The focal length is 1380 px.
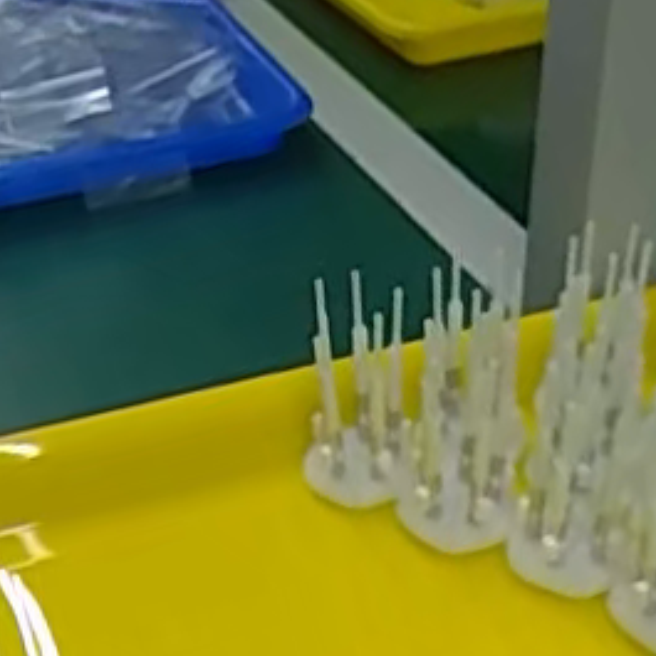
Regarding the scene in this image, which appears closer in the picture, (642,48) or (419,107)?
(642,48)

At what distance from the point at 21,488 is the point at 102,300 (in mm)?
177

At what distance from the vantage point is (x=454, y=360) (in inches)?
19.12

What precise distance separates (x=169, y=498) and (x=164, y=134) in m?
0.27

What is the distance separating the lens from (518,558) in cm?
43.9

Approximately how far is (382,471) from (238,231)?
230 millimetres

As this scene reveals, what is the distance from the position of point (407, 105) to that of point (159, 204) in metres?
0.25

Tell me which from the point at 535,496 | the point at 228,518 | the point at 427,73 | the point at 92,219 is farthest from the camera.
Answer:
the point at 427,73

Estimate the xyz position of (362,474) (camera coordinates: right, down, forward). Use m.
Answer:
(0.012, 0.050, 0.469)

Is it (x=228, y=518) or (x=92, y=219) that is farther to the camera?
(x=92, y=219)

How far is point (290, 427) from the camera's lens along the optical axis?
0.48m

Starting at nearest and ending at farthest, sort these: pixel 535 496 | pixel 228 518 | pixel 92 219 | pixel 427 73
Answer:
pixel 535 496 < pixel 228 518 < pixel 92 219 < pixel 427 73

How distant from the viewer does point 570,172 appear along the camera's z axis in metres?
0.54

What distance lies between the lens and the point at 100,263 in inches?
25.47

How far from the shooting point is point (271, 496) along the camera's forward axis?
48.0 cm

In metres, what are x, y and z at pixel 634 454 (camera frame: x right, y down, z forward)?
(0.099, 0.041, 0.454)

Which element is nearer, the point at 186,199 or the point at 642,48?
the point at 642,48

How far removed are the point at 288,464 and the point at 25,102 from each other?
0.968 ft

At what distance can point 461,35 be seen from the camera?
830 millimetres

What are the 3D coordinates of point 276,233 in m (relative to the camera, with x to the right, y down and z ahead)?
(-0.025, -0.044, 0.662)

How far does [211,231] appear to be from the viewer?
2.185 feet

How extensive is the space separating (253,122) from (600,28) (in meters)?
0.26

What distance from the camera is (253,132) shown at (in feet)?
2.35
